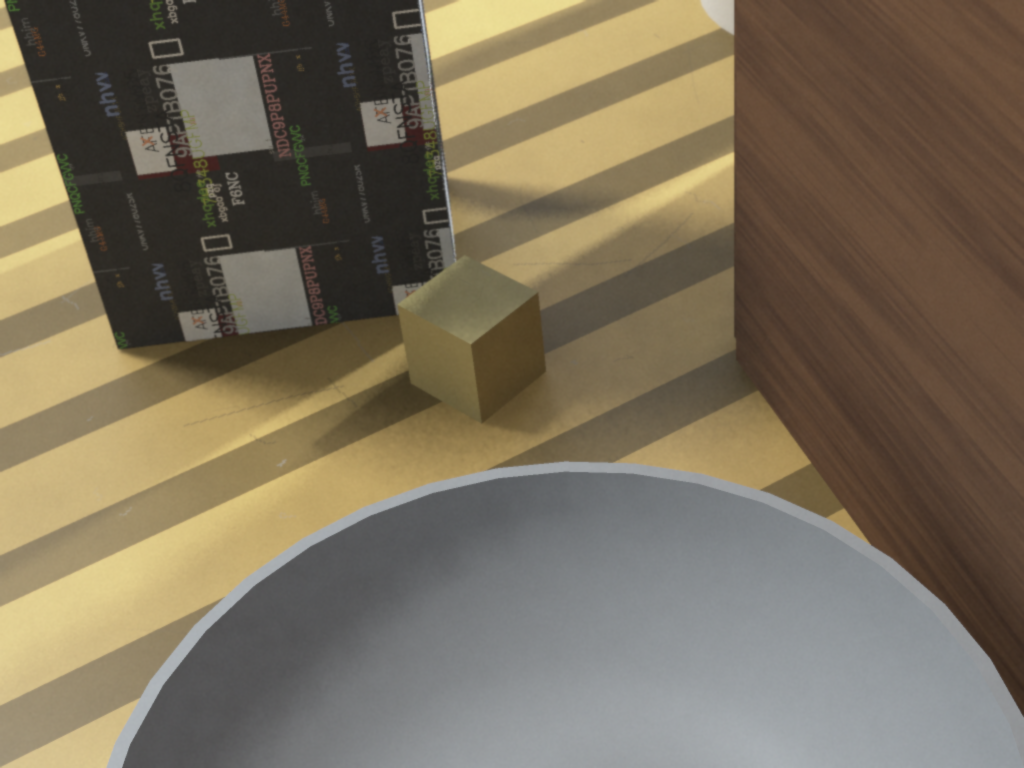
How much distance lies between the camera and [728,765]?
1.116 feet

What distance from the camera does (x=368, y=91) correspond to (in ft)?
1.359

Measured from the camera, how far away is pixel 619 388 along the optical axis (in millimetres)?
433

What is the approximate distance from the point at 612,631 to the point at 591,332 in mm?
115

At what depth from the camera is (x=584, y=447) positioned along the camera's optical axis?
16.46 inches

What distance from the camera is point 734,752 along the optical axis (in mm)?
341

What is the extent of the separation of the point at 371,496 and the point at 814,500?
0.108m

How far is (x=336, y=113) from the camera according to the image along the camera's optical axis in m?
0.418

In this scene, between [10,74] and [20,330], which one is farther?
[10,74]

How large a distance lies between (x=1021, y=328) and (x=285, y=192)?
0.208 m

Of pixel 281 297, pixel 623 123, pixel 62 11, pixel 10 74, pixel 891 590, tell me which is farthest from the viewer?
pixel 10 74

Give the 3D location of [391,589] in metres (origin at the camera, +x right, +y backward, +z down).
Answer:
(-0.026, -0.356, 0.044)

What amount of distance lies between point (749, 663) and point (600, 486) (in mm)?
48

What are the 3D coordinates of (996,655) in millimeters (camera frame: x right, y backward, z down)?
(98, -339, 55)

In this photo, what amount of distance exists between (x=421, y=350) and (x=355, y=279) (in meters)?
0.037

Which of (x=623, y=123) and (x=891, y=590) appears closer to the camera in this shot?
(x=891, y=590)

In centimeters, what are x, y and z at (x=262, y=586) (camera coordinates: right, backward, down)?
(-5.1, -34.1, 4.1)

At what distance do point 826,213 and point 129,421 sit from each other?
7.62 inches

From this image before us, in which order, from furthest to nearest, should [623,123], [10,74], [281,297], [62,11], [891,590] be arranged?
1. [10,74]
2. [623,123]
3. [281,297]
4. [62,11]
5. [891,590]

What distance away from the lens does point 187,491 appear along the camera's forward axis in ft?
1.375

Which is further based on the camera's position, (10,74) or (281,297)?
(10,74)

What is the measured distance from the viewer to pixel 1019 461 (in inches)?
12.03

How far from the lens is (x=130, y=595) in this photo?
395 mm
